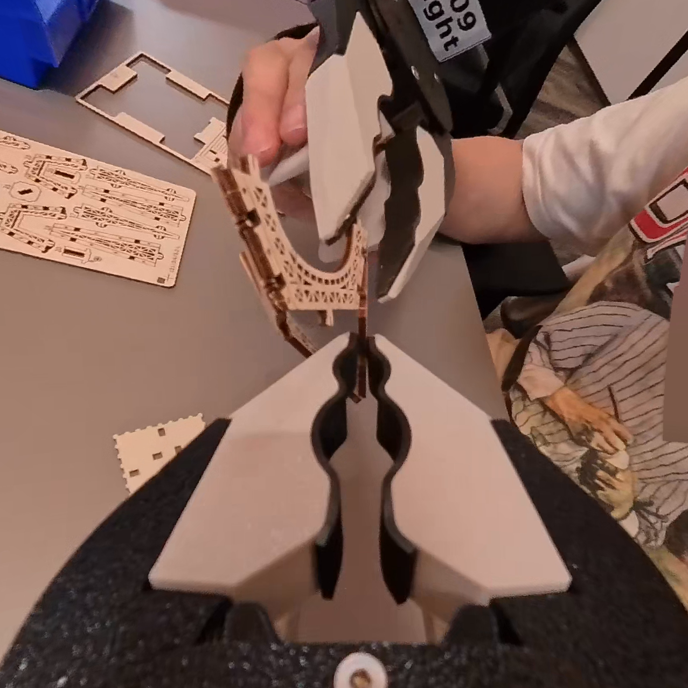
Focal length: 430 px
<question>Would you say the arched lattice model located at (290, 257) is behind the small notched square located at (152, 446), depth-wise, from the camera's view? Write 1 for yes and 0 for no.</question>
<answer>0</answer>
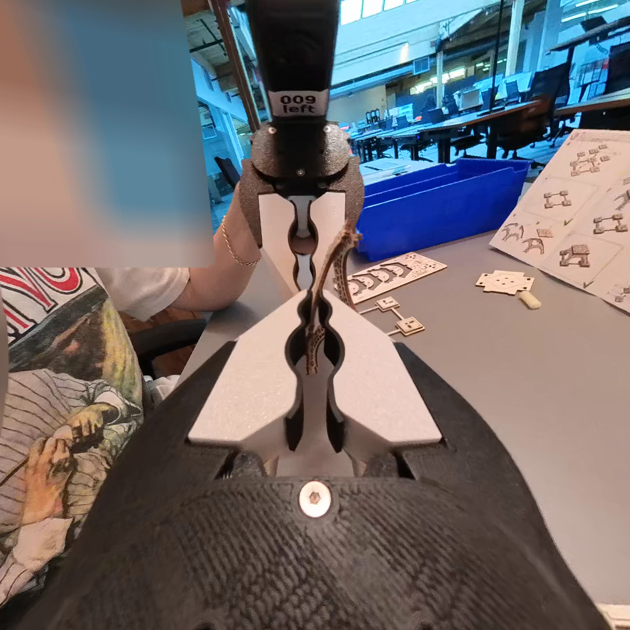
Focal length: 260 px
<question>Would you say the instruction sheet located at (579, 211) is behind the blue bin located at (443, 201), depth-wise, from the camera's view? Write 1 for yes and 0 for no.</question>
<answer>0</answer>
